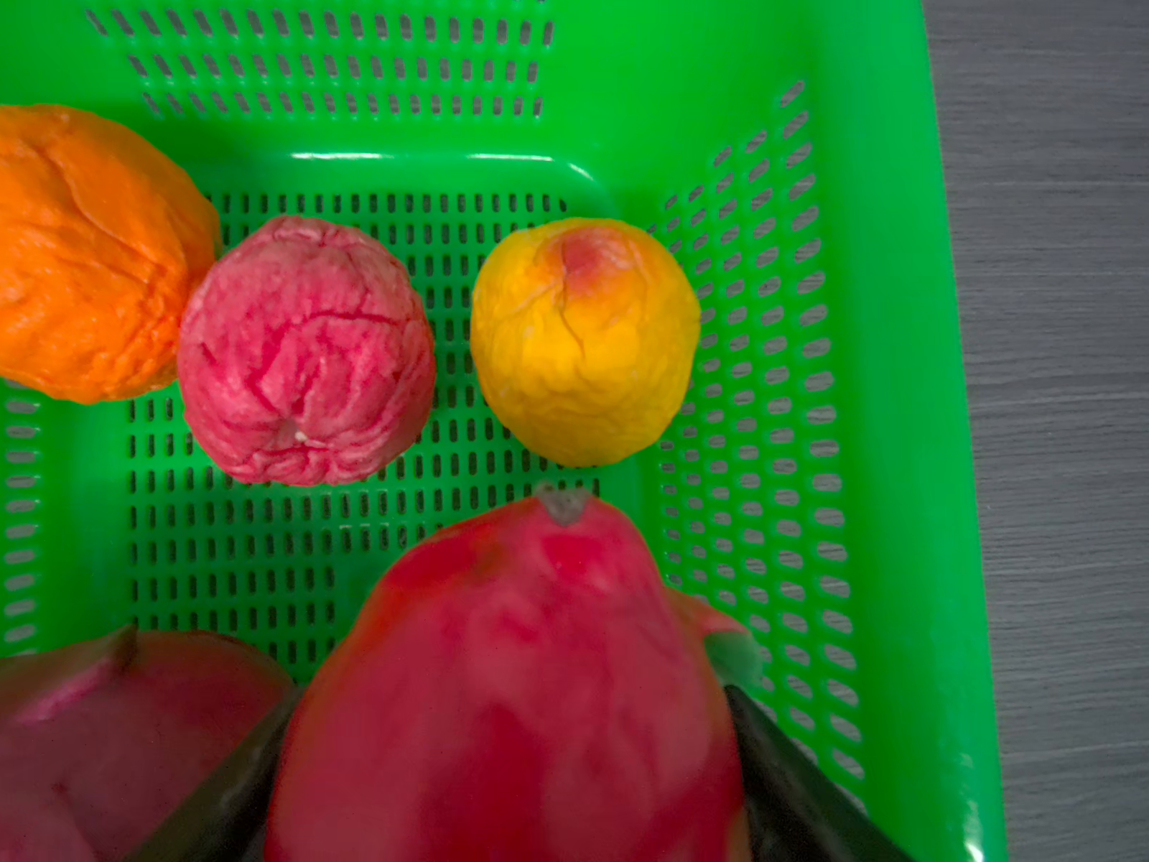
In this image, the depth of the orange is roughly 11.1 centimetres.
In this image, the depth of the bumpy red ball is roughly 11.1 centimetres.
In this image, the depth of the yellow-orange fruit seen at (586, 340) is roughly 11.5 centimetres.
In this image, the depth of the gripped dragon fruit seen at (510, 672) is roughly 6.2 centimetres.
A gripper closing on the yellow-orange fruit seen at (586, 340) needs an opening of about 6.2 centimetres.
From the gripped dragon fruit seen at (510, 672) to the yellow-orange fruit seen at (586, 340) it is 7.5 centimetres.
